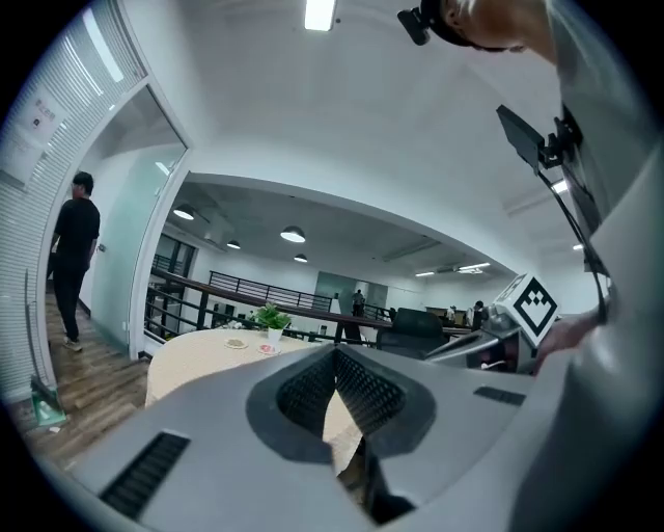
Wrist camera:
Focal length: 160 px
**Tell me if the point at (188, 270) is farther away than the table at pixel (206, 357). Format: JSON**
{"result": true}

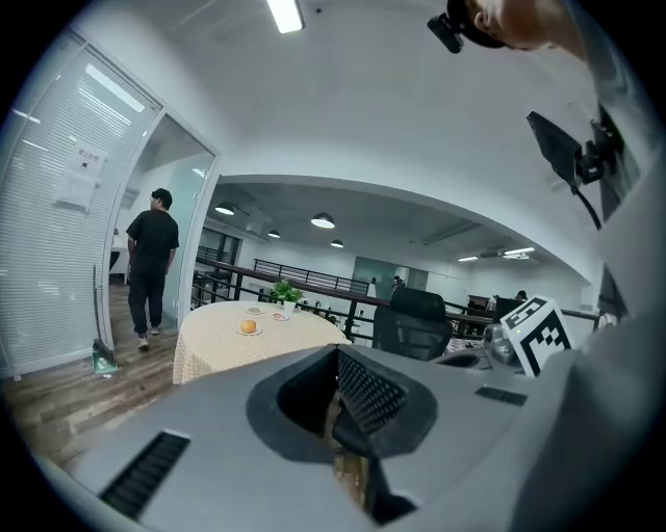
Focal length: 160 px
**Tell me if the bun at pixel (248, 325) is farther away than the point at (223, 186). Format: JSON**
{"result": false}

